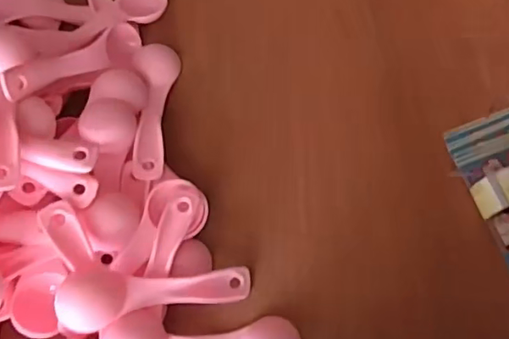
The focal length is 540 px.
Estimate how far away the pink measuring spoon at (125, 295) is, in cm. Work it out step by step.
Opposite edges: (54, 312), (246, 269)
Real size across the view ≈ 11.9 cm
Apparent size = sqrt((246 - 54)^2 + (312 - 269)^2) = 197 px
Depth = focal length * real size / apparent size = 540 * 11.9 / 197 = 32.6 cm
